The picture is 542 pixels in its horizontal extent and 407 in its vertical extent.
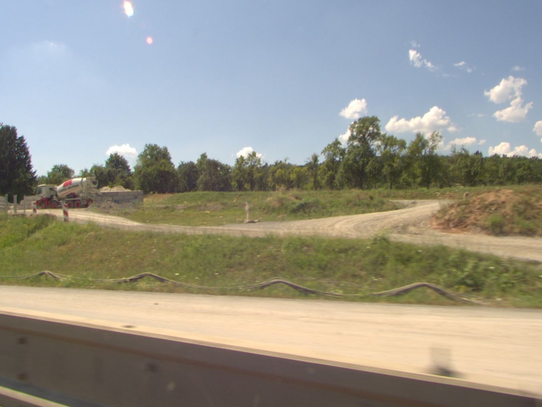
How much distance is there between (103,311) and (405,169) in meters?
73.2

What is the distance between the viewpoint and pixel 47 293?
11.1 meters

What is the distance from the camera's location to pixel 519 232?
733 inches

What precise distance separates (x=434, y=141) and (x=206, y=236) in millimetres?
61864

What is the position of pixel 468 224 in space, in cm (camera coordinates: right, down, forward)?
(869, 92, 2005)

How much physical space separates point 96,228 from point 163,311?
15665mm

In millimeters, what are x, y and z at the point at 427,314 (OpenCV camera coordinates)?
(3009, 2066, 8611)

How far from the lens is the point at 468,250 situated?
46.1 feet

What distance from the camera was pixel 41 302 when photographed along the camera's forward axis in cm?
928

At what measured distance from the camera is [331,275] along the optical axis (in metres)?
14.4

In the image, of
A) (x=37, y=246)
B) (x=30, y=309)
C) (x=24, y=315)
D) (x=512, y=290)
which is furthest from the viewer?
(x=37, y=246)

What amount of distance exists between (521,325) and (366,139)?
75.7 meters

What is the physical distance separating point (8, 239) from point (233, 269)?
1559 cm

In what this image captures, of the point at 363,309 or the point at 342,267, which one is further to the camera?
the point at 342,267

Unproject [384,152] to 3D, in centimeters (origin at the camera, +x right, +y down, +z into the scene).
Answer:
(1868, -804, 7473)

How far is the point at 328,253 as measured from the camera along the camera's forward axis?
1554 centimetres

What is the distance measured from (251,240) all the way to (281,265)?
93.6 inches

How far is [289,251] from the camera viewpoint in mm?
16083

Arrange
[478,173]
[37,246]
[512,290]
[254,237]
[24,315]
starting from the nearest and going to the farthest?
[24,315] < [512,290] < [254,237] < [37,246] < [478,173]

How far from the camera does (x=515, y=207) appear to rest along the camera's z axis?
64.0 feet

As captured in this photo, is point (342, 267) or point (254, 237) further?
point (254, 237)

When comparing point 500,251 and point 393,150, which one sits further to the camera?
point 393,150

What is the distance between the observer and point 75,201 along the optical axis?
5371 centimetres
